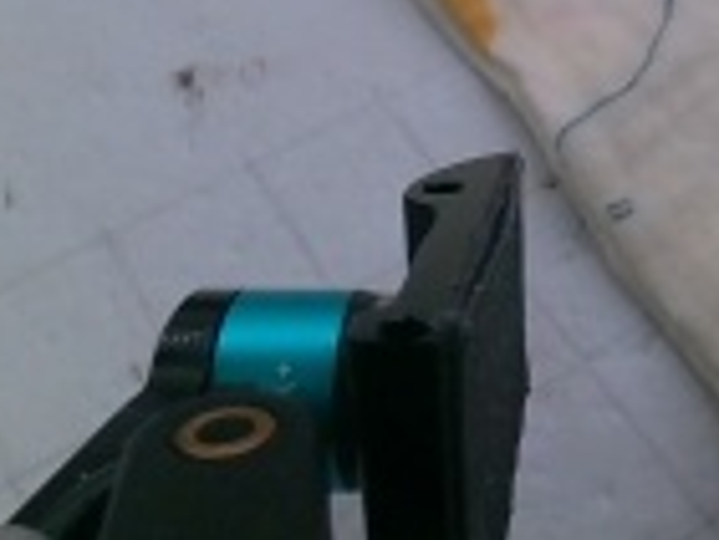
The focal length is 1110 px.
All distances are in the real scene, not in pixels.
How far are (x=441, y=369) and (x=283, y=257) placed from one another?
0.238 ft

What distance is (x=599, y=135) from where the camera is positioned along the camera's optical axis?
5.90 inches

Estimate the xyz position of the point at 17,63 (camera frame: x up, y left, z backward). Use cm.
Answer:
(2.9, 4.6, -16.7)

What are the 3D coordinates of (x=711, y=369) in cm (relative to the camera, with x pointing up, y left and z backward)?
(-1.2, -4.2, -13.0)

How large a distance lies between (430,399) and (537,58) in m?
0.094

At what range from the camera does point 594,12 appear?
0.530ft

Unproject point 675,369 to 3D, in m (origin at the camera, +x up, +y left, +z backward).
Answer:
(-0.012, -0.038, -0.130)

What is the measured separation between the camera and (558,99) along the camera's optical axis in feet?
0.504

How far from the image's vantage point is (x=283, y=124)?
0.513 ft

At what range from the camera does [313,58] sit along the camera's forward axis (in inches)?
6.38

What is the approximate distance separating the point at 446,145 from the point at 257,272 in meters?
0.030

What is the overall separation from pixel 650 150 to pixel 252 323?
0.081 meters

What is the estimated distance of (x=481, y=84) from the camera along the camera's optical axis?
157mm

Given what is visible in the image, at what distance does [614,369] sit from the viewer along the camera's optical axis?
13.2 cm

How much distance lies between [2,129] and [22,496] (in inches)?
2.07

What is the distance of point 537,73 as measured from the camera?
15.6 centimetres

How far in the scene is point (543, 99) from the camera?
0.154 meters
